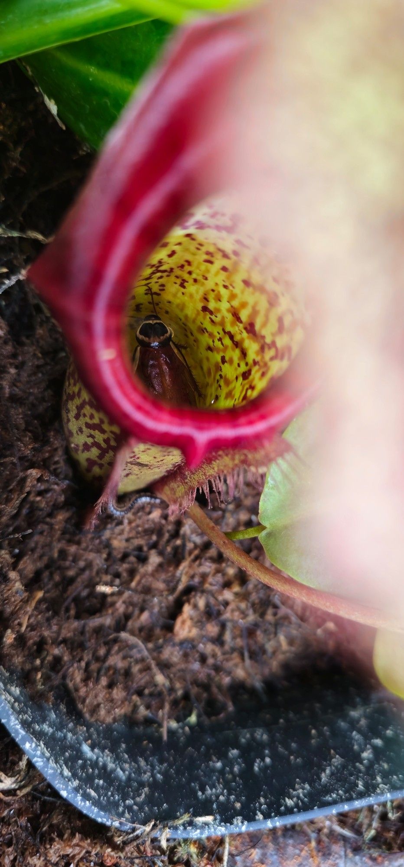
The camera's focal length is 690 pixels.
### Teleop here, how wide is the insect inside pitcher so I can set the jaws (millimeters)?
About 13 mm

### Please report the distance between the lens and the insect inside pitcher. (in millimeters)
About 182 mm

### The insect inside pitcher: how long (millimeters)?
About 33 mm

